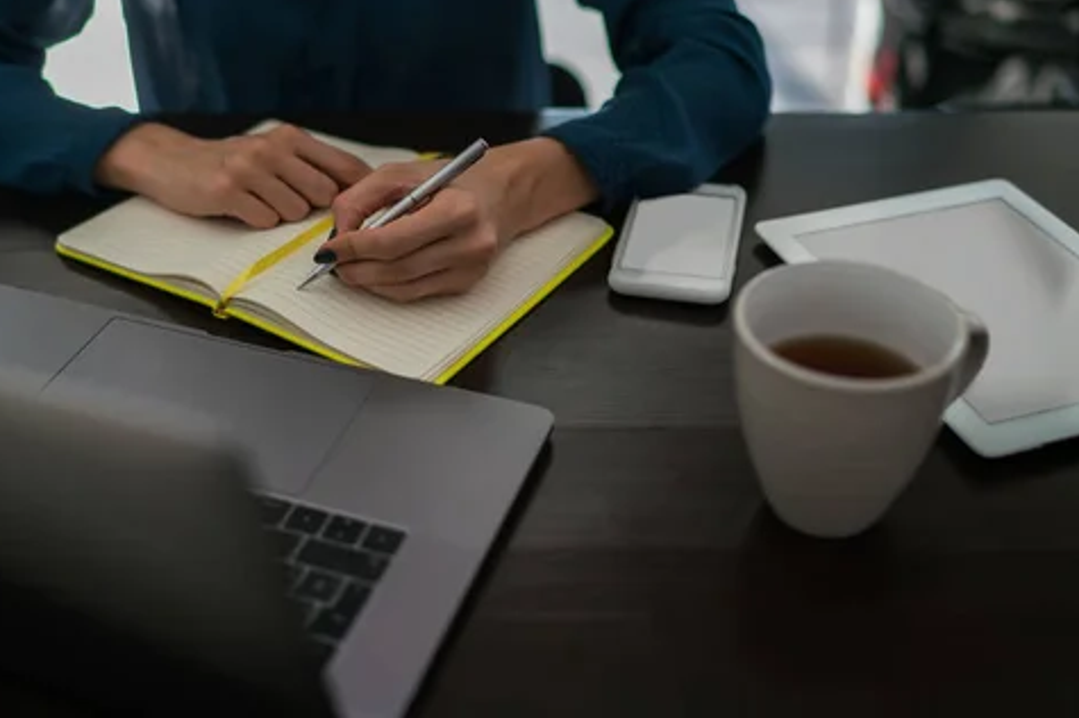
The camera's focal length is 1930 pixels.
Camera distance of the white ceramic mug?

It's roughly 73.5 cm from the lens.

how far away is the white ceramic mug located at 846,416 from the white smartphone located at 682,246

Best guess: 23.9 cm.

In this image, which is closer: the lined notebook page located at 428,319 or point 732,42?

Should be the lined notebook page located at 428,319.

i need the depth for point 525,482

Around 81.1 cm.

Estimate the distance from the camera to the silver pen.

The depth is 93.6 cm.

